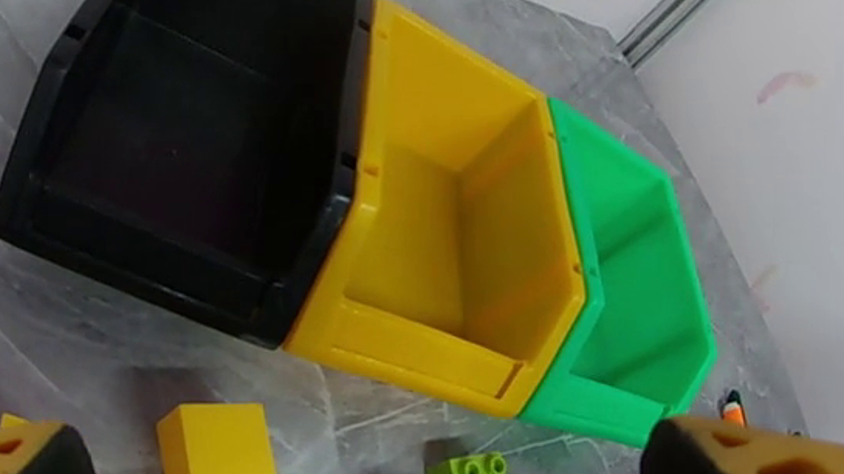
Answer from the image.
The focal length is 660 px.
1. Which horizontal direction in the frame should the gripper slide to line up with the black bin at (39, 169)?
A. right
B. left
B
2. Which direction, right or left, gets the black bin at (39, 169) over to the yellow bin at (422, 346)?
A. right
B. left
A
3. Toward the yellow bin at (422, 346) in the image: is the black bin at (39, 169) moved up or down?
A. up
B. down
B
